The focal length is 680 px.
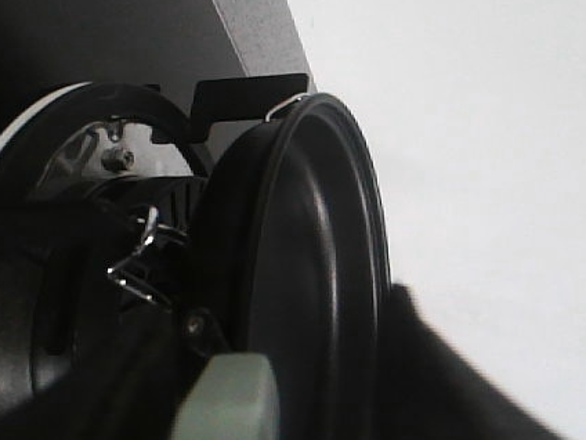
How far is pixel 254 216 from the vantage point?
0.552 ft

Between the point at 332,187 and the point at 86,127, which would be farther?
the point at 332,187

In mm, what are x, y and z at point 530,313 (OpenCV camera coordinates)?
(266, 104, 766)

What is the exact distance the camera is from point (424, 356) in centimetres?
9.9

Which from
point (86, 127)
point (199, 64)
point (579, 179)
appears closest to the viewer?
point (86, 127)

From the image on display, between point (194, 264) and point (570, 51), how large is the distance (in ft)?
1.19

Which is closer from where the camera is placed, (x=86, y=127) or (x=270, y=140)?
(x=270, y=140)

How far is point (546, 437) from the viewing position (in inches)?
3.15

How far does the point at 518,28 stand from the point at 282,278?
28.3 centimetres

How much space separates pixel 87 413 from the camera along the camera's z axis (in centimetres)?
8.2

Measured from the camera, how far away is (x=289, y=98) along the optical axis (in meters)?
0.26

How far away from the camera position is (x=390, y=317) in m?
0.11

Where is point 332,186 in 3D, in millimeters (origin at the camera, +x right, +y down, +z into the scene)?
(16, -13, 266)

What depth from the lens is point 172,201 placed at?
0.746 feet

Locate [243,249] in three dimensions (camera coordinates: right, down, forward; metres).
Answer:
(-0.012, 0.007, 0.165)

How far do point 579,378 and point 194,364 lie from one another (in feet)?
2.79

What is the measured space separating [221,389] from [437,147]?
1.598 feet

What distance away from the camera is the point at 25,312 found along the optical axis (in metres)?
0.19

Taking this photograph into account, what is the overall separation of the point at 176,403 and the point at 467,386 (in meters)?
0.05

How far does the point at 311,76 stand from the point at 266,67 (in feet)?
0.32

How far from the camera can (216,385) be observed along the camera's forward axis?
3.53 inches

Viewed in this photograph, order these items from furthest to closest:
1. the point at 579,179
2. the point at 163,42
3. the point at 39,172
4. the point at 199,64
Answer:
the point at 579,179, the point at 199,64, the point at 163,42, the point at 39,172

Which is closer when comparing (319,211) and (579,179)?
(319,211)
